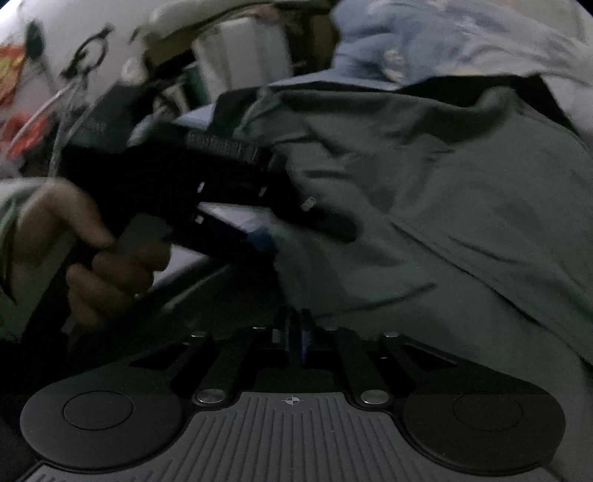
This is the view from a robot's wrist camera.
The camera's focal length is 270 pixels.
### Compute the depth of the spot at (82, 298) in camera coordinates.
12.8 cm

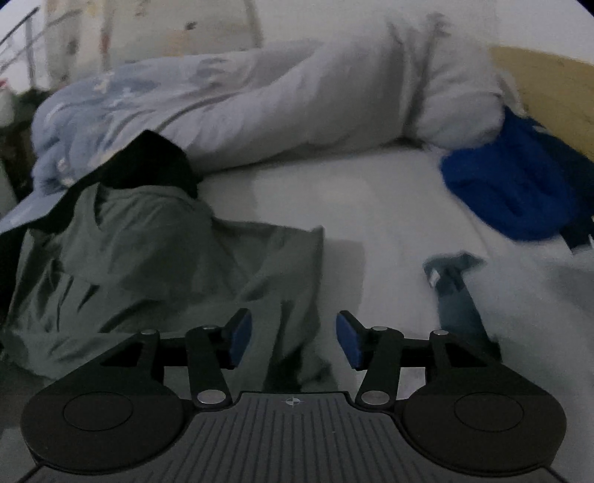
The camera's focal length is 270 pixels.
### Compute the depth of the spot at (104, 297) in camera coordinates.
22.1 cm

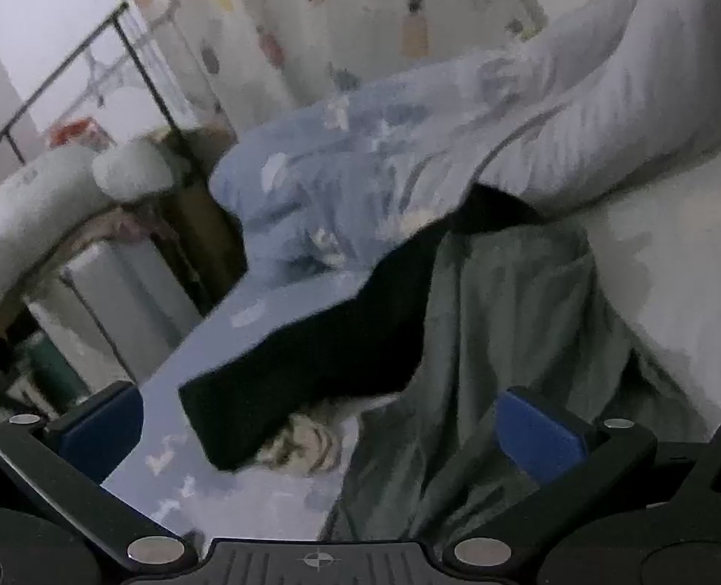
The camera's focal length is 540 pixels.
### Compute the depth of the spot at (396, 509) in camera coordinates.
52.8 cm

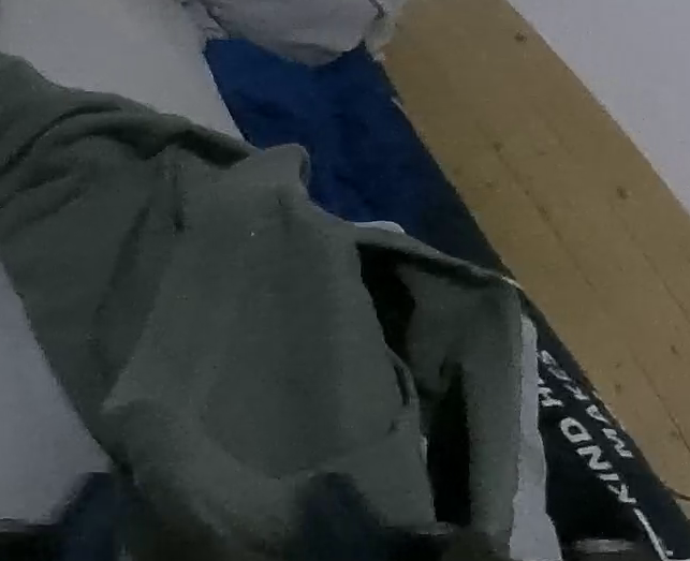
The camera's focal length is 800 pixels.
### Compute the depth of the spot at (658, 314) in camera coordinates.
103.3 cm

